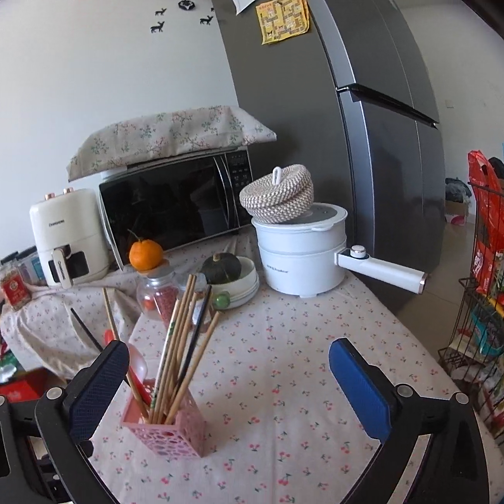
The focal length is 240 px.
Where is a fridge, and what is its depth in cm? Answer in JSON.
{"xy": [344, 93], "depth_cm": 43.9}
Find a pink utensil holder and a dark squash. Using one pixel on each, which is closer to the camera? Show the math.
Pink utensil holder: pixel (180, 440), depth ≈ 22.1 cm
Dark squash: pixel (221, 268), depth ≈ 55.3 cm
Comparison: 22.1 < 55.3
Answer: pink utensil holder
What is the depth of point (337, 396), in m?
0.296
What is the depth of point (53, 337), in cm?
56.5
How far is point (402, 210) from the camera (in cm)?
60.5
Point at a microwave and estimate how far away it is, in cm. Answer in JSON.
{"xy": [180, 202], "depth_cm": 64.1}
